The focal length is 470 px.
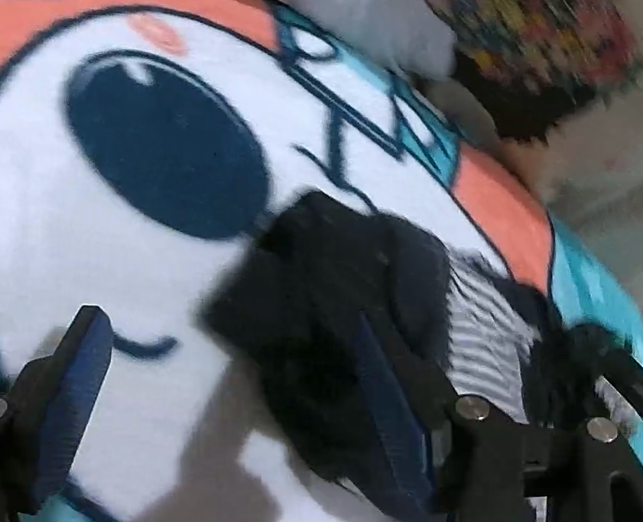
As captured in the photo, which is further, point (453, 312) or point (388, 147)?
point (388, 147)

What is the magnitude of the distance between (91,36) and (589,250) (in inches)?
20.76

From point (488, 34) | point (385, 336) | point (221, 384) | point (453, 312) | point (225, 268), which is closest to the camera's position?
point (385, 336)

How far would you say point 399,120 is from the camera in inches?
12.09

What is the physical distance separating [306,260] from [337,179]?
3.56 inches

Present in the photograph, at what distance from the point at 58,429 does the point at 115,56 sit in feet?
0.570

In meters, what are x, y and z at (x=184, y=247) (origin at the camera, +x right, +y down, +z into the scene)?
(-0.050, -0.005, 0.167)

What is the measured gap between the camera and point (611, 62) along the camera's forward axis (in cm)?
24.9

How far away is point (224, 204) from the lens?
0.188 m

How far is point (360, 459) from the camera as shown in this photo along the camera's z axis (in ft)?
0.486

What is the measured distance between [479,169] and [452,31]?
108 mm

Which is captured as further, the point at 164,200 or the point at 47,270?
the point at 164,200

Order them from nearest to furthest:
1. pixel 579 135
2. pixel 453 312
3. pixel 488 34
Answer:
pixel 453 312, pixel 488 34, pixel 579 135

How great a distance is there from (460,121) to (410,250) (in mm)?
221

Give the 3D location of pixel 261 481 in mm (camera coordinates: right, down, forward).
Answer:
(-17, 75, 146)

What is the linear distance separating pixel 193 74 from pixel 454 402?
7.67 inches

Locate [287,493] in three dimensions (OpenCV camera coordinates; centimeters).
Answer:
(-0.8, 8.1, 15.0)

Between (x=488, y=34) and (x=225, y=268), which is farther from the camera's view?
(x=488, y=34)

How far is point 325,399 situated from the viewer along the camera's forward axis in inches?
5.91

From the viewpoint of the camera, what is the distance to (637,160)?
0.328 m

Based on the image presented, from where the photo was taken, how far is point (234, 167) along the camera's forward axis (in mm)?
201

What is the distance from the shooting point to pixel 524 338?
247 millimetres

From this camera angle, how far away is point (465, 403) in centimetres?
8.5
